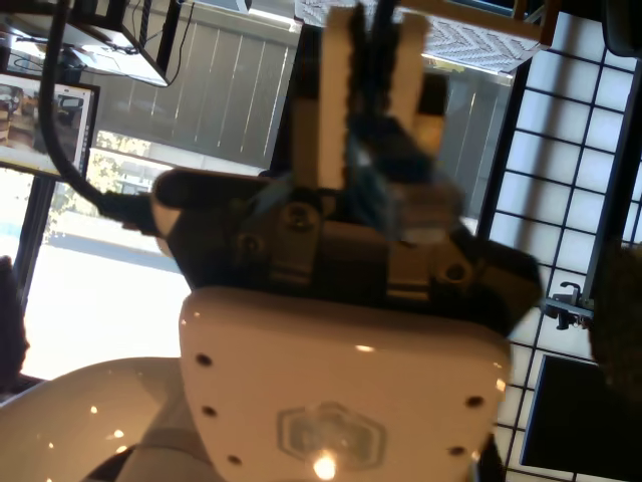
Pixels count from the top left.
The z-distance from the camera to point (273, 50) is 289.3 centimeters.
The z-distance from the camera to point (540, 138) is 226.2 centimeters.
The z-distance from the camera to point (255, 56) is 289.5 centimeters.
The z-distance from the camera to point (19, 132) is 179.9 centimeters.
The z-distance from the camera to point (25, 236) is 248.8 centimeters.
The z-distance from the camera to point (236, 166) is 292.1 centimeters.
